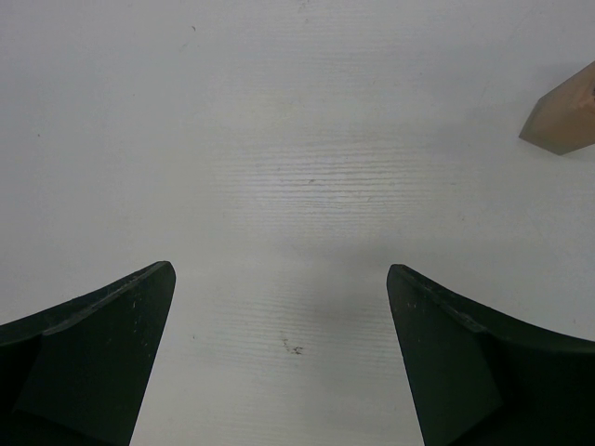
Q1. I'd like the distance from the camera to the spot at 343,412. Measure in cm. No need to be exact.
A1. Around 27 centimeters.

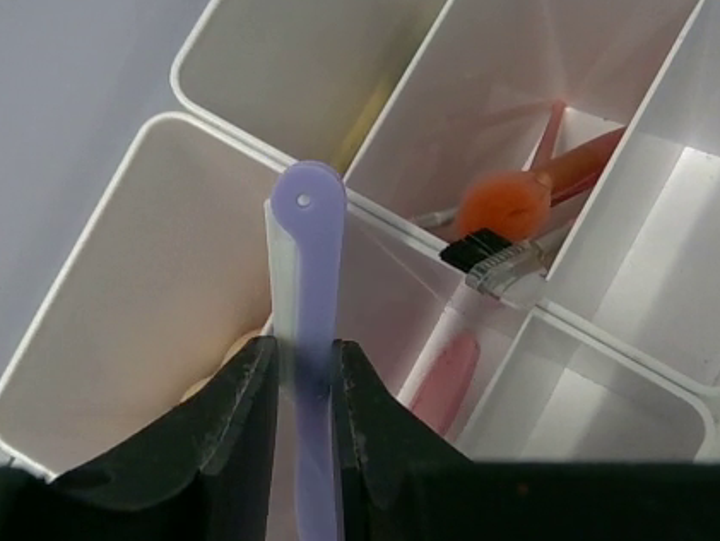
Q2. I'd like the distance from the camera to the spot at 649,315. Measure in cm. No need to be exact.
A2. Around 24 centimeters.

